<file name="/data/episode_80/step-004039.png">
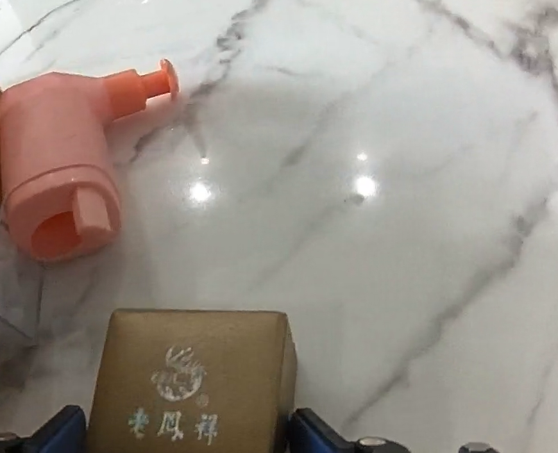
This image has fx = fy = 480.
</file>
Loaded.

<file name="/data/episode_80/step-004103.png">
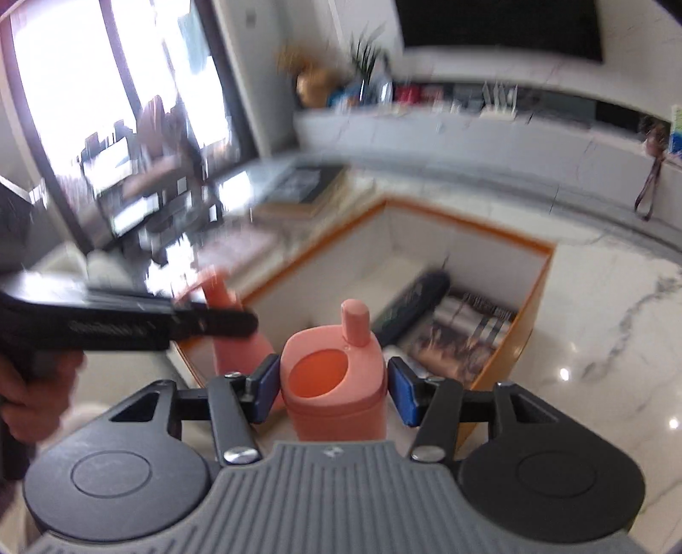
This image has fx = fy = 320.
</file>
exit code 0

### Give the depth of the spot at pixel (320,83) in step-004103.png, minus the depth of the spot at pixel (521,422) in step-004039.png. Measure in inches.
72.5

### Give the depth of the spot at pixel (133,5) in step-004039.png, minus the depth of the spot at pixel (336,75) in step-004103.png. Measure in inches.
-65.0

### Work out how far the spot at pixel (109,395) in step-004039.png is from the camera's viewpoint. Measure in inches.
4.6

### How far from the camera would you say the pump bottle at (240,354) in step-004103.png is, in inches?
8.0

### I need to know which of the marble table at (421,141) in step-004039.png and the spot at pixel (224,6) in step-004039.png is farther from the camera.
spot at pixel (224,6) in step-004039.png

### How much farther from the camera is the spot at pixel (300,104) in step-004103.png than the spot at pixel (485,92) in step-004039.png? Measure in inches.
79.8

